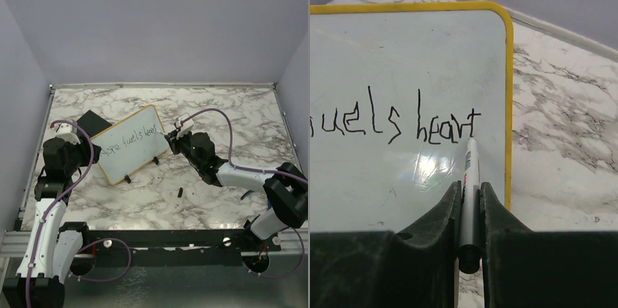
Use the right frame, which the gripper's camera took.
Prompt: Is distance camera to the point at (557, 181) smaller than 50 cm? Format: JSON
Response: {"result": true}

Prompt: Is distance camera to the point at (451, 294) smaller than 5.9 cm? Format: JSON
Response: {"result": false}

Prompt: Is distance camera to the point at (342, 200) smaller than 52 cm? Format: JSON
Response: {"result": true}

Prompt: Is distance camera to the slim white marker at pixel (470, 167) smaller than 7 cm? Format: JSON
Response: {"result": false}

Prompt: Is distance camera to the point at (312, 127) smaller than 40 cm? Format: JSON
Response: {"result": true}

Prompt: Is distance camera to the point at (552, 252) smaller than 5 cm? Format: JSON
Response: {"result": true}

